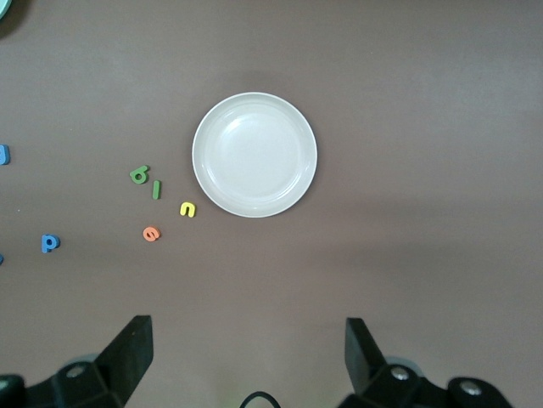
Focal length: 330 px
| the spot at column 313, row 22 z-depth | 19.9 in. |
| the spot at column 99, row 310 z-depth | 24.0 in. |
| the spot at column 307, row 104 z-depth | 20.9 in. |
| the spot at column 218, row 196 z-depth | 21.5 in. |
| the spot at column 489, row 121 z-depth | 21.2 in. |
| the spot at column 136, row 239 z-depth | 22.8 in. |
